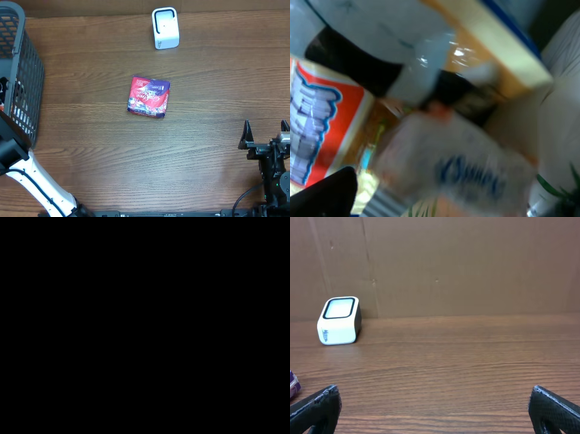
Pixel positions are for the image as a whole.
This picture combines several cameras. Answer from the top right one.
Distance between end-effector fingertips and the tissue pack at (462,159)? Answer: Approx. 3.1 centimetres
